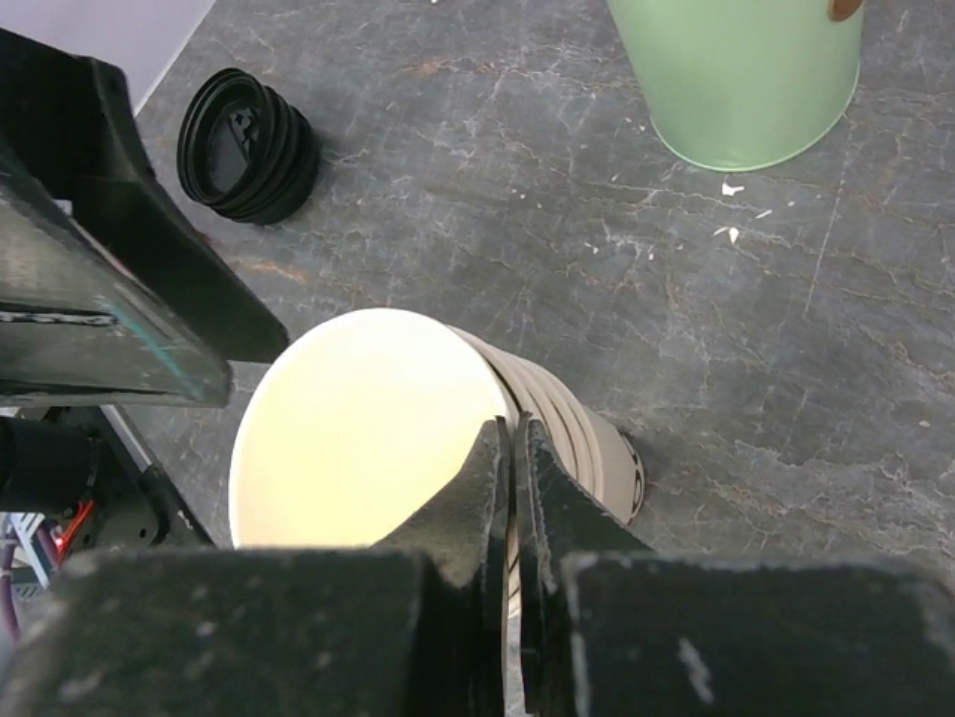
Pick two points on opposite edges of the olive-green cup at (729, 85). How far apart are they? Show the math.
True size ≈ 10.1 cm
Endpoints: (640, 85), (855, 85)
Apparent size = 855 - 640 = 215 px
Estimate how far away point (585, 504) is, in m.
0.095
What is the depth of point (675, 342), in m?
0.323
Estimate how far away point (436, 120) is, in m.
0.425
